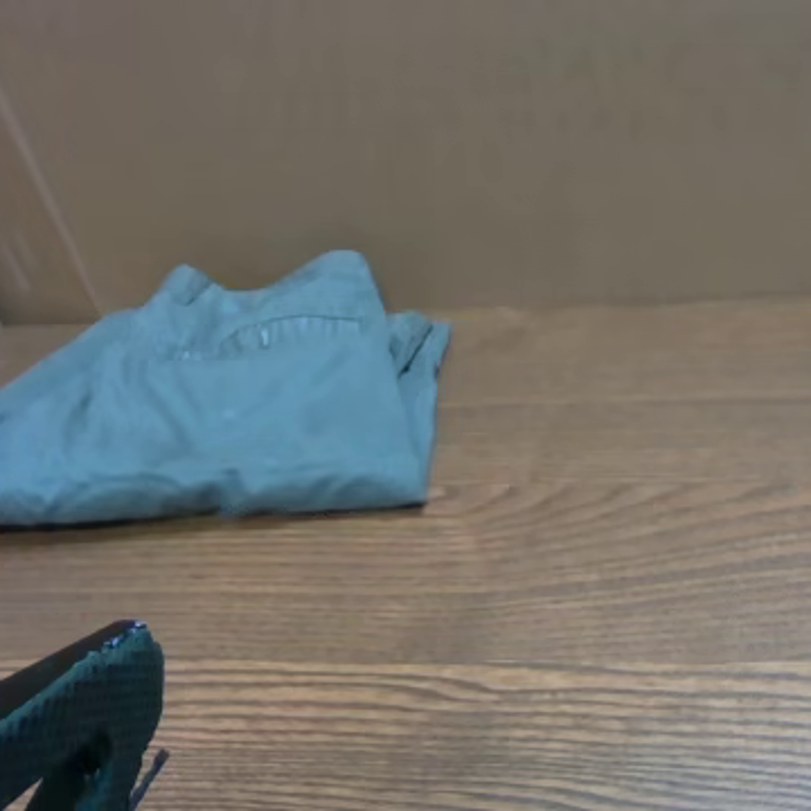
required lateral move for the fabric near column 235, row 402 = left
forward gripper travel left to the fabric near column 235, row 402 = 325 millimeters
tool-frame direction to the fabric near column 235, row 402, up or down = down
